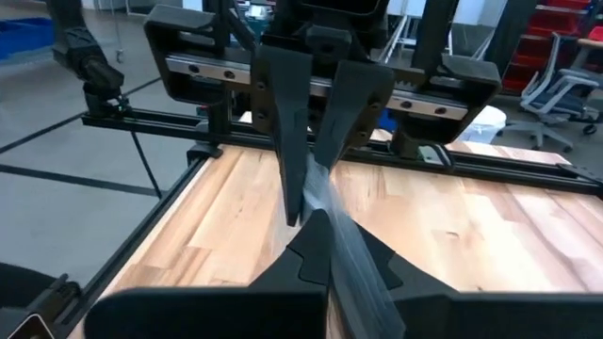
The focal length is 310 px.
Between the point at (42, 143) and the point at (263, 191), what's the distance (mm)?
About 2308 mm apart.
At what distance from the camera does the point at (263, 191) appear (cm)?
Close to 47.0 cm.
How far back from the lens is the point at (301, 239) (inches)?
3.1 in or so.
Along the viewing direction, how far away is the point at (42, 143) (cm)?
Maybe 202.8 cm.
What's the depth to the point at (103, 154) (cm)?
About 197.9 cm from the camera.
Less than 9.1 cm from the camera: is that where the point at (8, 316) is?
No
